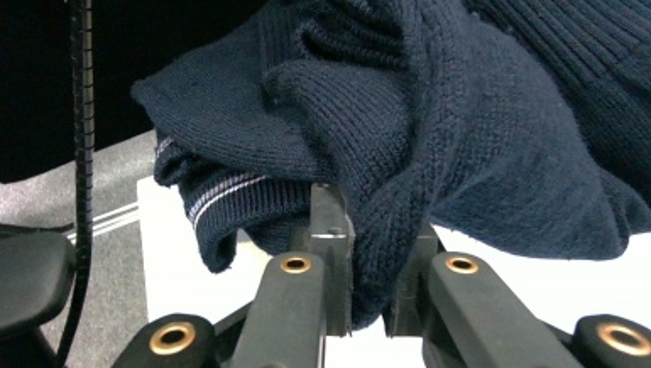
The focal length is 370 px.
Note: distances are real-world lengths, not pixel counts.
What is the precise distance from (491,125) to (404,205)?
2.6 cm

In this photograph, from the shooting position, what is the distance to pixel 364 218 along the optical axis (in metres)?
0.079

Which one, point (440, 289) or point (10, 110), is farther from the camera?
point (10, 110)

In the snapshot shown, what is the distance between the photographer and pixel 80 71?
205 mm

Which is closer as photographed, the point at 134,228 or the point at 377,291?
the point at 377,291

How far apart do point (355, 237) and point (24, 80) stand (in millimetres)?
1358

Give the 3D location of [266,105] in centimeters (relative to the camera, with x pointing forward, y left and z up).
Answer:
(10.4, 1.7, 2.2)

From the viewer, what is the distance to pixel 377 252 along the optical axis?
77 millimetres

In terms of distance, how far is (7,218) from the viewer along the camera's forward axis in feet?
4.276

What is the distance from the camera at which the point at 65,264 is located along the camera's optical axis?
304 millimetres

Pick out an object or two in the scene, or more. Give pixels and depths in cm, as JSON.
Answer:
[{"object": "cuff", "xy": [222, 196], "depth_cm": 10.5}, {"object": "navy knit", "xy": [475, 107], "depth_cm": 7.7}]

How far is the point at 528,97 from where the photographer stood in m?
0.082

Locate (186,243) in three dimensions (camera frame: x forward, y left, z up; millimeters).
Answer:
(341, 129, -56)

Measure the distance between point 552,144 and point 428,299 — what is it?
0.047 meters

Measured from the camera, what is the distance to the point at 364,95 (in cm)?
8.6

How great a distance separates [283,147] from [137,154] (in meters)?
1.594

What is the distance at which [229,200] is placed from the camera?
0.104 m

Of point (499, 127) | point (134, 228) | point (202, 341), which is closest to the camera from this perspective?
point (202, 341)
